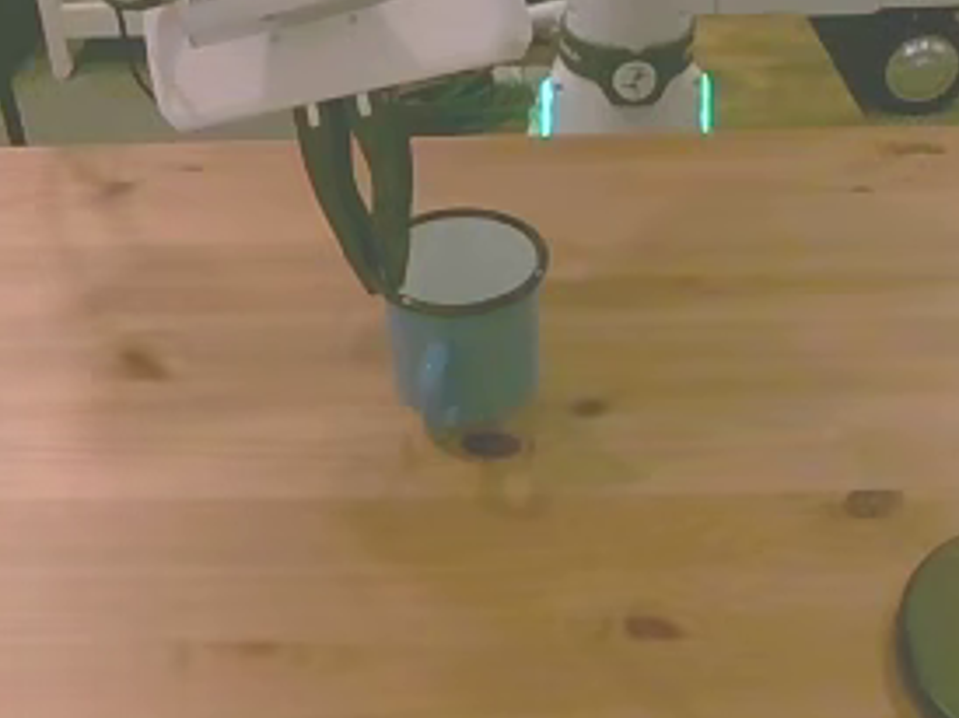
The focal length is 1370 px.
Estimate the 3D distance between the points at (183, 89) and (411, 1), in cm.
13.6
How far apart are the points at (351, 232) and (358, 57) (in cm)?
8.9
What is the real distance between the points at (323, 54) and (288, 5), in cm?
3.1
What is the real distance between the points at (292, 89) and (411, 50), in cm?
6.9
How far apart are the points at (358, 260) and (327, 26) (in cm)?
11.8
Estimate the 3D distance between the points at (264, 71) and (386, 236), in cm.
10.3
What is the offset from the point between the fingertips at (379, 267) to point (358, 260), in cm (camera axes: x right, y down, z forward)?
-1.0, -0.4, -0.8
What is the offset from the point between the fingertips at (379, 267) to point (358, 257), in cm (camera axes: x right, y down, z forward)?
-1.0, -0.5, -0.8
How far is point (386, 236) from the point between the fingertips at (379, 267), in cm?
2.4
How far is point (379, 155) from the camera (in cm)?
67.8
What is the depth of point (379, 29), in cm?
65.8
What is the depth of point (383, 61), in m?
0.660
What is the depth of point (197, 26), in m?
0.701
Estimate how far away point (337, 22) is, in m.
0.667
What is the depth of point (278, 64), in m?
0.684
